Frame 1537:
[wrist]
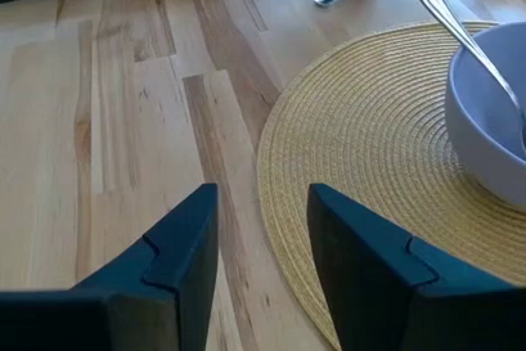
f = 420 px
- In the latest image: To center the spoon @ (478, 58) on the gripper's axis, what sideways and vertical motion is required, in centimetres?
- The offset is 15.4 cm right and 0.3 cm up.
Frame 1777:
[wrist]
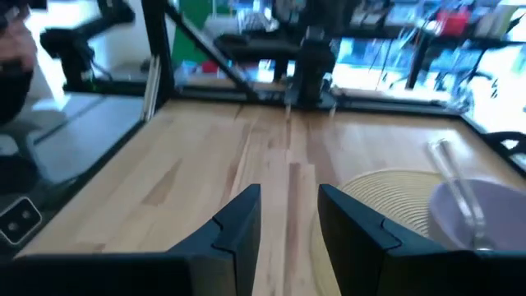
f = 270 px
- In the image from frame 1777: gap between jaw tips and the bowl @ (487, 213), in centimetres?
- 34.9 cm from the fingertips.
